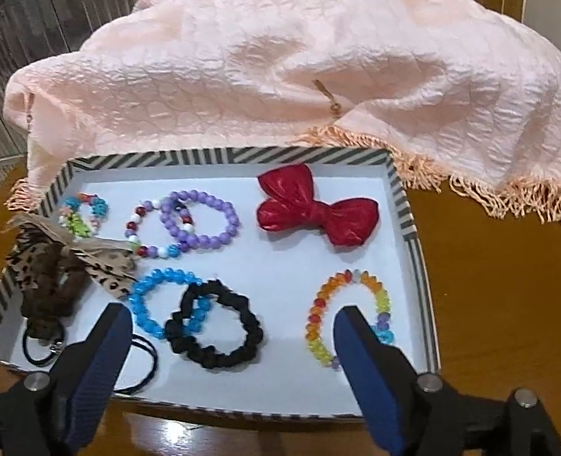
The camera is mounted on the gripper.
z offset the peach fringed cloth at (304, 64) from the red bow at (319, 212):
0.065 m
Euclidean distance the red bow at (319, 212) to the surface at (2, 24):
0.819 m
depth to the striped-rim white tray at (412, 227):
0.254 m
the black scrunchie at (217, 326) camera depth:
0.246 m
